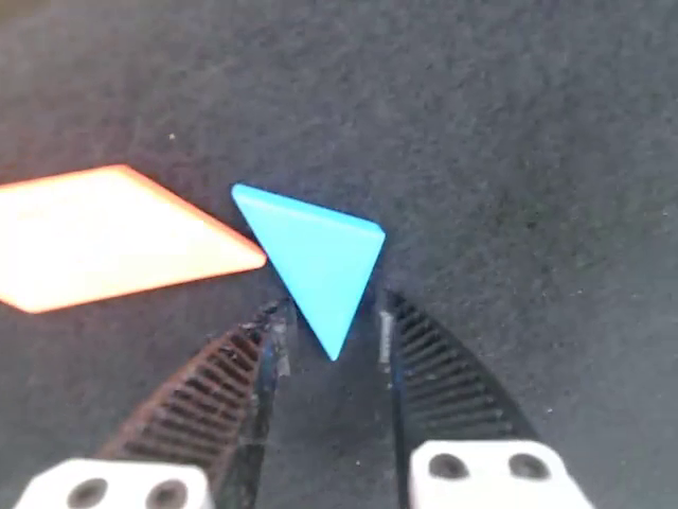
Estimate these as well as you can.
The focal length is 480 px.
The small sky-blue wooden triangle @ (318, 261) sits 0.106 m from the camera.
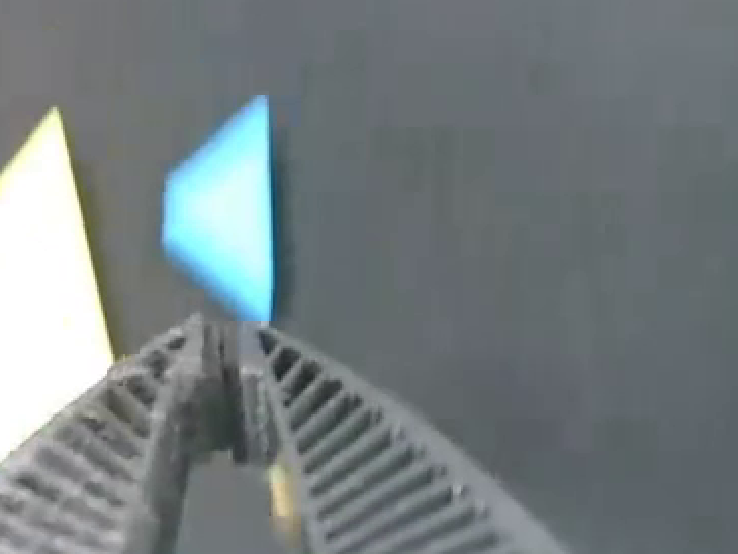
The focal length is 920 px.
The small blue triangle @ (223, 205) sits 0.206 m from the camera.
